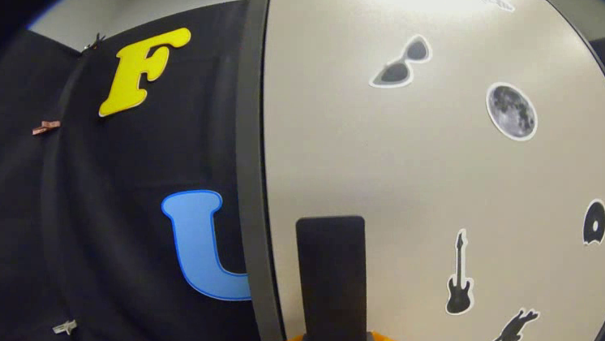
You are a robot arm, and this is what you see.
<question>Depth to the guitar at (459, 278), please. Use mm. Answer in a sentence.</question>
<answer>The guitar at (459, 278) sits 140 mm from the camera.</answer>
<question>Which of the two, the moon at (512, 112) or the dark upright handle at (332, 309), is further from the camera? Answer in a sentence.</question>
<answer>As for the moon at (512, 112) and the dark upright handle at (332, 309), the farther away is the moon.</answer>
<question>From where this photo was taken, how far away is the cat at (510, 330)? Use mm. Answer in a sentence.</question>
<answer>The z-distance from the camera to the cat at (510, 330) is 127 mm.</answer>
